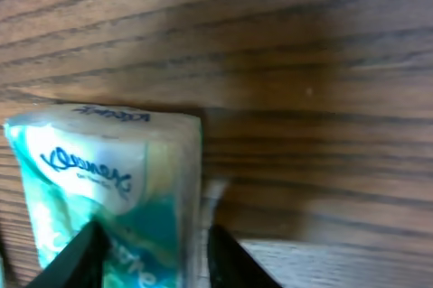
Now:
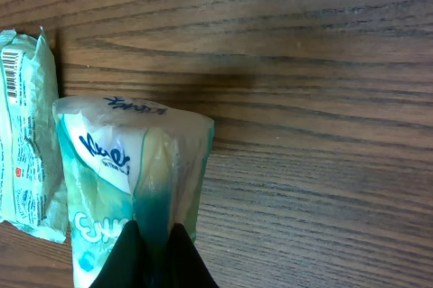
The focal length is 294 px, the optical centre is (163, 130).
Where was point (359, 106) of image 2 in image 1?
[411, 184]
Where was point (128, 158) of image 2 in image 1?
moved
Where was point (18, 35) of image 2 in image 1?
out of view
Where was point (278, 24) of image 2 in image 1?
[274, 62]
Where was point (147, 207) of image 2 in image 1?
moved
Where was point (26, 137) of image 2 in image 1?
out of view
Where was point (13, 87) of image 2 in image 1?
out of view
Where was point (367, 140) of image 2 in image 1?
[425, 232]
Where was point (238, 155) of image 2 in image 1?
hidden
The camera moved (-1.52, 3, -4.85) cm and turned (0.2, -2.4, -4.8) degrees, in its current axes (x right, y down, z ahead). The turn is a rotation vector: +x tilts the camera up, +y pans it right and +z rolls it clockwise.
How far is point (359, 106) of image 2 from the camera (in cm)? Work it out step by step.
Same point in image 1: (411, 184)
Lens distortion: small
Without the rotation = (411, 184) rotated by (-0.2, 2.4, 4.8) degrees = (427, 209)
Disparity in y = 209 − 106 = 103 px
Pixels from centre = 209 − 130 = 79 px
Depth = (focal length × move down − pixels from centre × move ahead) ÷ disparity = (294 × 3 − 79 × (-4.85)) ÷ 103 = (882 − (-383.15)) ÷ 103 = 1265.15 ÷ 103 = 12.3 cm
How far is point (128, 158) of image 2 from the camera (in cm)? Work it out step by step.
Same point in image 1: it moved, so can't triangulate
Depth ≈ 8.7 cm
